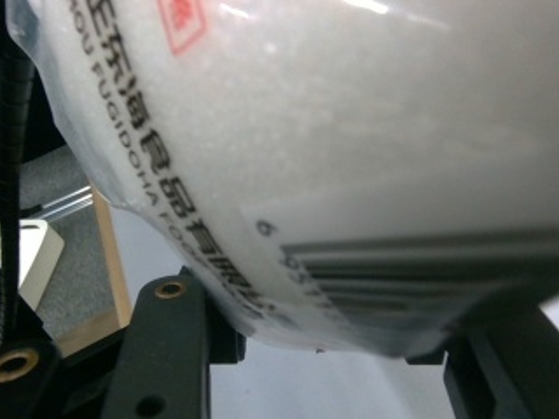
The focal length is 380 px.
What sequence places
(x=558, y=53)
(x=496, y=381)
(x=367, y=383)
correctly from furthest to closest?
(x=367, y=383) → (x=496, y=381) → (x=558, y=53)

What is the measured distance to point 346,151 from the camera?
4.4 cm

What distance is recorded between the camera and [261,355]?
0.512 feet

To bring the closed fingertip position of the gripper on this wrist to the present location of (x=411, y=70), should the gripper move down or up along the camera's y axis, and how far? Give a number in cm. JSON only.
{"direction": "up", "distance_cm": 2.0}

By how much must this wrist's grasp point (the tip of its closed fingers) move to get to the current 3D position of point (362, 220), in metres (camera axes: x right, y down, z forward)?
(0.001, -0.005, -0.066)

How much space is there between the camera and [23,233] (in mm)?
1066

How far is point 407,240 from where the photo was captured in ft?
0.149

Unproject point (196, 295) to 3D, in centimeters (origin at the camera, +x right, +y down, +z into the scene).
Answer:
(-1.6, 1.7, 7.3)

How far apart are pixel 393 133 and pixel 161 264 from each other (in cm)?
17.2

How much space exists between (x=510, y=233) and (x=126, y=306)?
178 millimetres

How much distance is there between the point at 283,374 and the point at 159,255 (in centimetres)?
8.8

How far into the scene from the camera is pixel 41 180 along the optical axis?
50.03 inches

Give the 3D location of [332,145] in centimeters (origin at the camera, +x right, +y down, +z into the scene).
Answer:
(0.6, -0.7, 4.4)

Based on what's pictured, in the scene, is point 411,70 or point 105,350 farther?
point 105,350

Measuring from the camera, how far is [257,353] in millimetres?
157

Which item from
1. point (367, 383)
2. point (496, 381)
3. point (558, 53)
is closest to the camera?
point (558, 53)

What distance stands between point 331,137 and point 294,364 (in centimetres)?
12.9

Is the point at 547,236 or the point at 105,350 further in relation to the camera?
the point at 105,350

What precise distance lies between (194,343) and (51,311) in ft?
3.571

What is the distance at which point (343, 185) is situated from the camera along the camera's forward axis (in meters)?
0.045

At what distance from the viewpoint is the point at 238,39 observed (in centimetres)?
4.4

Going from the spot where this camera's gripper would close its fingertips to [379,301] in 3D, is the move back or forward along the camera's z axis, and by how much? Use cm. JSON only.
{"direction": "back", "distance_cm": 6.0}

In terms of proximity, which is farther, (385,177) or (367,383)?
(367,383)

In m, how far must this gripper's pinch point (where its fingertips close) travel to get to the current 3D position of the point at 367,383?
0.071

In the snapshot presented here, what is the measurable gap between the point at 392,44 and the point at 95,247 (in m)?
1.161

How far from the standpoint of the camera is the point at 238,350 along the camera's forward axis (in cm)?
8.8

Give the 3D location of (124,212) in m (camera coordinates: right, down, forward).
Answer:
(-0.089, 0.002, 0.219)
